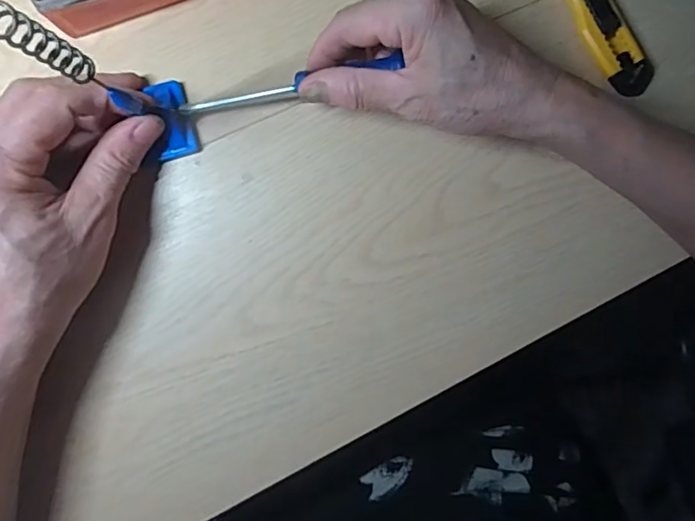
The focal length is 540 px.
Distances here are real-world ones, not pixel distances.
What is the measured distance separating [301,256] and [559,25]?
22.2 cm

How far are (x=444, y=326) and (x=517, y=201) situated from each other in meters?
0.09

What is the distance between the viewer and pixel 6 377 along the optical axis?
28.2cm

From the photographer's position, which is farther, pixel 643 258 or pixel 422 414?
pixel 422 414

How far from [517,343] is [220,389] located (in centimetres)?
17.8

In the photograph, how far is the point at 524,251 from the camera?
0.33 metres

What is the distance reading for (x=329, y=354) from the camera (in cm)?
33.3

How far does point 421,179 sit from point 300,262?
89 millimetres

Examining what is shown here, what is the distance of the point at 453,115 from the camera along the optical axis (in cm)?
26.6

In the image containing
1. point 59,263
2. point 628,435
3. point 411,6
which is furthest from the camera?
point 628,435

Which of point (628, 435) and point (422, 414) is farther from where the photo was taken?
point (628, 435)

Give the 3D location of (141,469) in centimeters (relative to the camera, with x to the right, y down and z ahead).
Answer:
(-11.0, 11.2, 33.2)

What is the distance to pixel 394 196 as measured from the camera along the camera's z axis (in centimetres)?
32.8

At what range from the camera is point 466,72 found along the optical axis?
249mm

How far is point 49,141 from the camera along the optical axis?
0.28 meters

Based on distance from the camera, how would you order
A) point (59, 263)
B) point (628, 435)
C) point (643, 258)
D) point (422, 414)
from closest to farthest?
point (59, 263)
point (643, 258)
point (422, 414)
point (628, 435)

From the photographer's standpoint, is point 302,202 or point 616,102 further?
point 302,202

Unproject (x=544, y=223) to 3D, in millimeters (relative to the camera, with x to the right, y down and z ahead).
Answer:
(126, -24, 327)

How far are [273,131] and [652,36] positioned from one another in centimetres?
25.9

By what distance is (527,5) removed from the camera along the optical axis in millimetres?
322

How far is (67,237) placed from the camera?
0.28 metres

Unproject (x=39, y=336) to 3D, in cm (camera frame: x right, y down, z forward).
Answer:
(-14.3, 3.4, 28.7)

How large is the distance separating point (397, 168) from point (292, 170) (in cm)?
6.4
